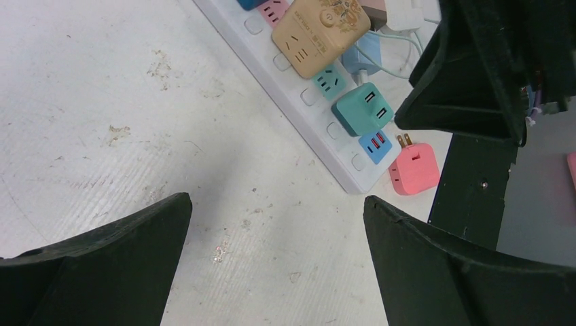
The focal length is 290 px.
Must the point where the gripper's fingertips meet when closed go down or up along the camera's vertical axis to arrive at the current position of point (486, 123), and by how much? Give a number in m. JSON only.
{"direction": "up", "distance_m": 0.042}

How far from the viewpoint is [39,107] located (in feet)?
0.734

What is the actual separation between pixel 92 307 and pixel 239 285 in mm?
206

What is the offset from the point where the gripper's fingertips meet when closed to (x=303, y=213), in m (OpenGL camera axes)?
(0.023, -0.031, -0.155)

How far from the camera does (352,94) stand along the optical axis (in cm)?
26.7

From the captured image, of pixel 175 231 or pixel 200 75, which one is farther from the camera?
pixel 200 75

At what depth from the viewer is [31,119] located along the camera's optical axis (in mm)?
221

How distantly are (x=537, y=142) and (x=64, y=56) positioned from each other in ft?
2.171

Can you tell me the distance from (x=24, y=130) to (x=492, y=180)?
54.6 cm

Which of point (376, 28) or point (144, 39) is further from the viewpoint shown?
point (376, 28)

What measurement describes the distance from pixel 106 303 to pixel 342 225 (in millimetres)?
266

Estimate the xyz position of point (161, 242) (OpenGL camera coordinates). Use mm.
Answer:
(-49, -30, -115)

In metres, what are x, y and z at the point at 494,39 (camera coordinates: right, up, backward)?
(0.088, 0.054, -0.124)

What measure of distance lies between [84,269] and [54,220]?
19.3 centimetres

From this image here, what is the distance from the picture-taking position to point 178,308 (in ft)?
0.808

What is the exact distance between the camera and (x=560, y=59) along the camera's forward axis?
0.127 meters

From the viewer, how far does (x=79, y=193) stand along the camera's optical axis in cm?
22.7

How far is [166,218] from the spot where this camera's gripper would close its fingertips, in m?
0.053

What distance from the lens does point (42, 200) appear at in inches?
8.56

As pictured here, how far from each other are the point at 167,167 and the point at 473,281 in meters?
0.243

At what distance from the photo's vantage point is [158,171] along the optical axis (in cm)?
25.3

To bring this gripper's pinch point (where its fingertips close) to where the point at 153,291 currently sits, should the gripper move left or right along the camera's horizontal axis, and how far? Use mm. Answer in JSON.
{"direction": "left", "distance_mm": 45}

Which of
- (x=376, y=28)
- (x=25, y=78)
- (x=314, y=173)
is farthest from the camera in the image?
(x=376, y=28)

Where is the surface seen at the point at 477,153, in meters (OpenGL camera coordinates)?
(0.279, 0.020, -0.426)

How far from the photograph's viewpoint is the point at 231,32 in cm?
27.2

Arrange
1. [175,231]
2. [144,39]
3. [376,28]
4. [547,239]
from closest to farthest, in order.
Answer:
1. [175,231]
2. [144,39]
3. [376,28]
4. [547,239]

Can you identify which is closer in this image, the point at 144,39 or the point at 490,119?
the point at 490,119
